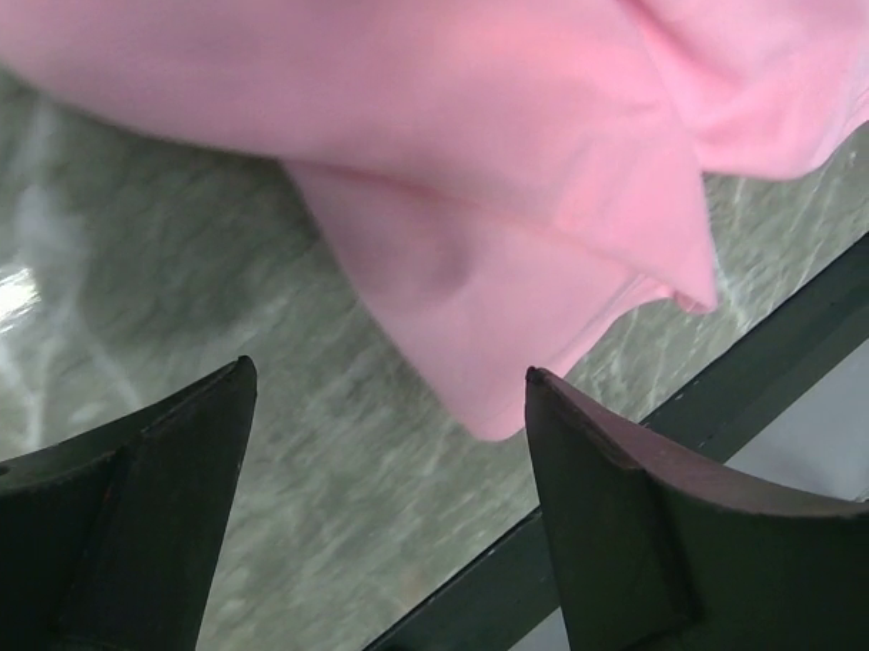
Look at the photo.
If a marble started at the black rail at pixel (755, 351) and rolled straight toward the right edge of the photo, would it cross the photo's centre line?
no

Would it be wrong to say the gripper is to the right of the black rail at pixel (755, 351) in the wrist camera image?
yes

